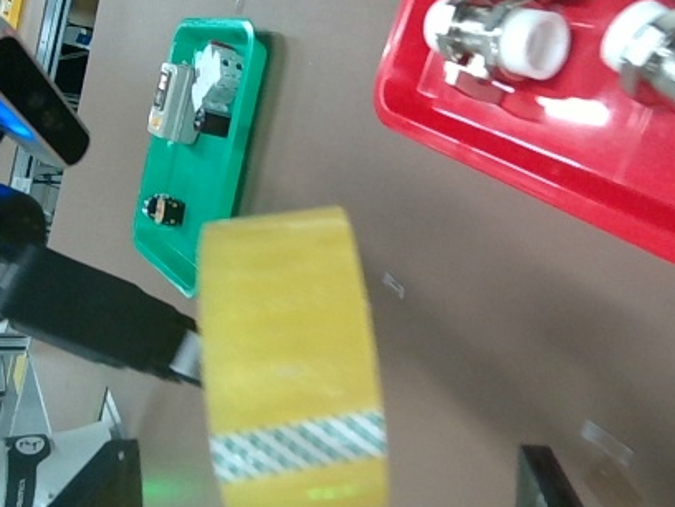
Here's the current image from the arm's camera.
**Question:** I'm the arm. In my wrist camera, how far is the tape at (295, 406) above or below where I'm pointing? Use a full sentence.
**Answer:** Measured in the wrist cam image, the tape at (295, 406)'s vertical distance from the end effector's aim line is 5 millimeters up.

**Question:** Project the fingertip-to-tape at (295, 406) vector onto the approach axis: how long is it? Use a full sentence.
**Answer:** Moving straight along its axis, the tool tip reaches the level of the tape at (295, 406) after 23 millimeters.

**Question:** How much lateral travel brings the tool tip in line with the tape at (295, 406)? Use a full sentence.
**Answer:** Centering the tool tip on the tape at (295, 406) calls for a sideways translation of 13 millimeters to the left.

